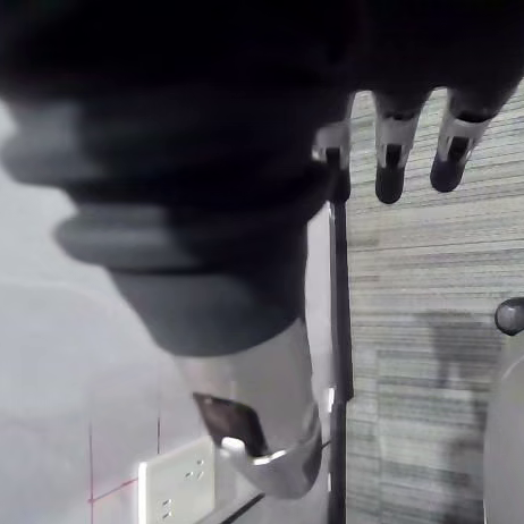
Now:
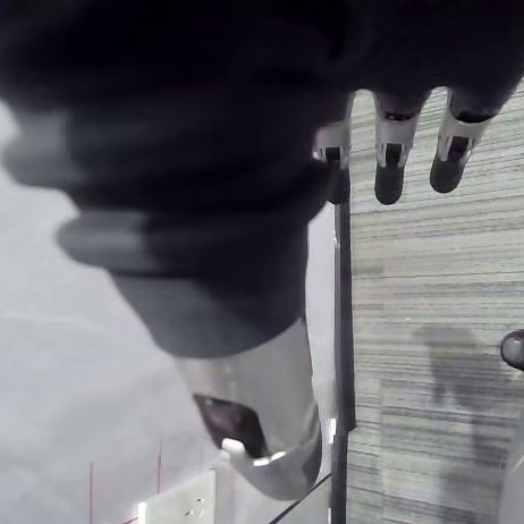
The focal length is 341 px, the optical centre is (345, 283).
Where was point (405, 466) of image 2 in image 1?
[402, 432]
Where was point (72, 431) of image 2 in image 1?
[68, 395]
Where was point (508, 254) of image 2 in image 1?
[504, 222]
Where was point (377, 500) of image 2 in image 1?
[374, 466]
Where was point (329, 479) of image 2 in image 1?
[328, 446]
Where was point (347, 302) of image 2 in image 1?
[343, 274]
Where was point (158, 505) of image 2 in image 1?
[158, 466]
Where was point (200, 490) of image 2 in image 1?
[199, 452]
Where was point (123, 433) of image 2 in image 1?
[119, 398]
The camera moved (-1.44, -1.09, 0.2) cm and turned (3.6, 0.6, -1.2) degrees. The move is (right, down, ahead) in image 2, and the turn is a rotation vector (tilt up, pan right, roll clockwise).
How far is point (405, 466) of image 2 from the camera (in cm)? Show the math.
In image 1: (402, 432)
Lens distortion: small
Without the rotation = (402, 432) rotated by (-3.6, -0.6, 1.2) degrees = (397, 459)
Parallax in x = 397 - 405 = -8 px, too small to triangulate
Depth ≈ 56.7 cm
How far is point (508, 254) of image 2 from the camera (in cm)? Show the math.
In image 1: (504, 222)
Lens distortion: small
Without the rotation = (504, 222) rotated by (-3.6, -0.6, 1.2) degrees = (499, 247)
Parallax in x = 499 - 508 = -9 px, too small to triangulate
Depth ≈ 55.8 cm
